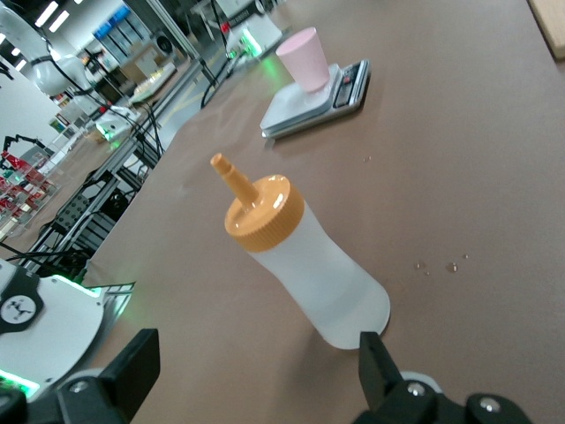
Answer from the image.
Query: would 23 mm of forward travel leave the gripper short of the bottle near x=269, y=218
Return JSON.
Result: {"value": true}
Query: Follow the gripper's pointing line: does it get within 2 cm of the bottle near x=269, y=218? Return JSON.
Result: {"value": false}
